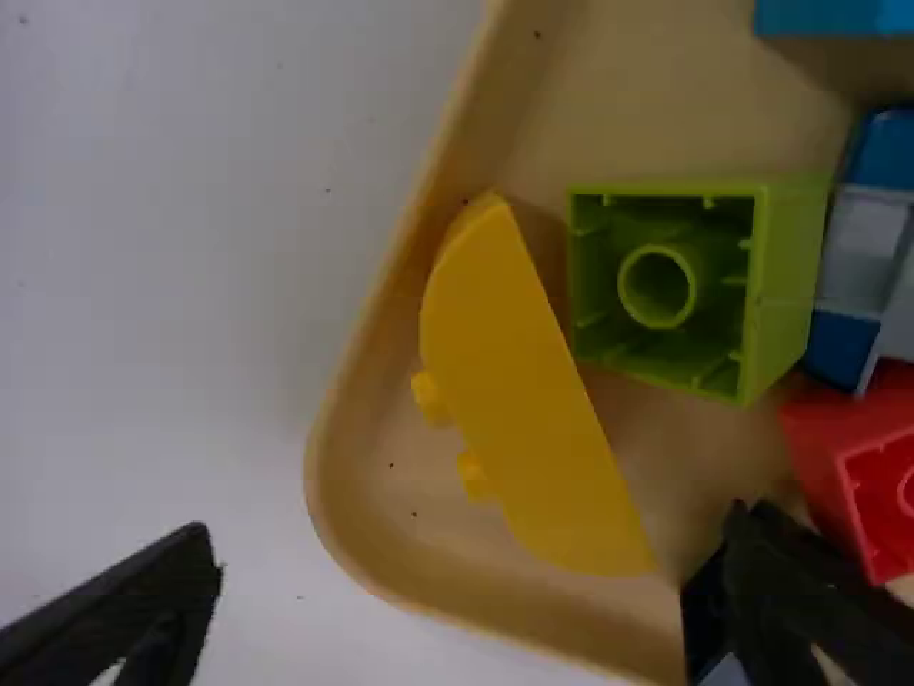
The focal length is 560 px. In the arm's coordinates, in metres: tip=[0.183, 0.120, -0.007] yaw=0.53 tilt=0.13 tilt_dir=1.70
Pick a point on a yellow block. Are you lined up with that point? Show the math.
Yellow block: at (529, 400)
Going straight down, the gripper lands at: (464, 464)
Error right in the picture: about 0.009 m
Error up in the picture: about 0.028 m
Picture right, in the arm's axes = (cos(yaw), sin(yaw)) = (cos(0.53), sin(0.53)) = (0.863, 0.506)
Picture up, in the arm's axes = (-sin(yaw), cos(yaw)) = (-0.506, 0.863)
Move = error right * picture right + error up * picture up = 0.009 * (0.863, 0.506) + 0.028 * (-0.506, 0.863) = (-0.006, 0.029) m
New position = tip + move = (0.183, 0.120) + (-0.006, 0.029) = (0.177, 0.149) m
Distance to move = sqrt((-0.006)^2 + 0.029^2) = 0.030 m
Lined up (within 0.02 m)? 0.030 >= 0.02, so no
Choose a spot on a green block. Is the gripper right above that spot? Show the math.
Green block: at (779, 286)
Going straight down, the gripper lands at: (464, 464)
Error right in the picture: about 0.045 m
Error up in the picture: about 0.045 m
Picture right, in the arm's axes = (cos(yaw), sin(yaw)) = (cos(0.53), sin(0.53)) = (0.863, 0.506)
Picture up, in the arm's axes = (-sin(yaw), cos(yaw)) = (-0.506, 0.863)
Move = error right * picture right + error up * picture up = 0.045 * (0.863, 0.506) + 0.045 * (-0.506, 0.863) = (0.016, 0.062) m
New position = tip + move = (0.183, 0.120) + (0.016, 0.062) = (0.199, 0.182) m
Distance to move = sqrt(0.016^2 + 0.062^2) = 0.064 m
Lined up (within 0.02 m)? 0.064 >= 0.02, so no
